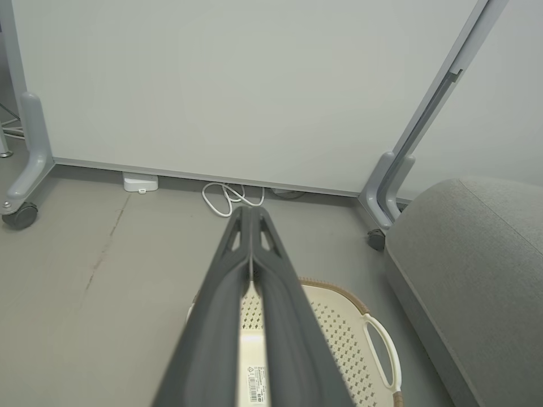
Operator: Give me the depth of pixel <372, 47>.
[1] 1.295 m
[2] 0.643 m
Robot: [2]
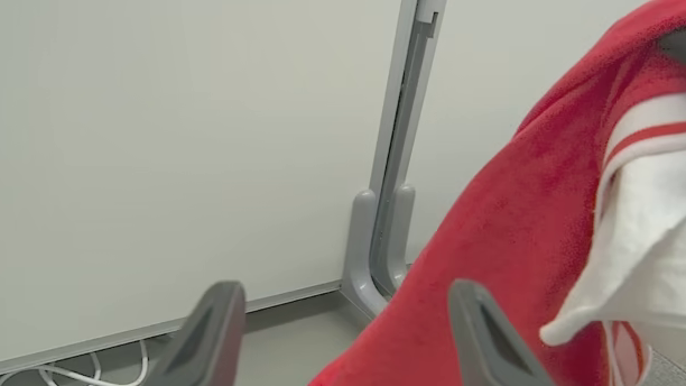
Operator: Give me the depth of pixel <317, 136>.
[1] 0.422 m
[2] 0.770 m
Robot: [2]
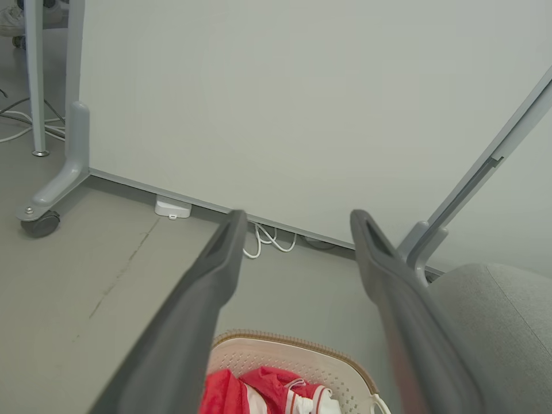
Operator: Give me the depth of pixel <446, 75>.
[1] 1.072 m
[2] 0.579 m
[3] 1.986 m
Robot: [2]
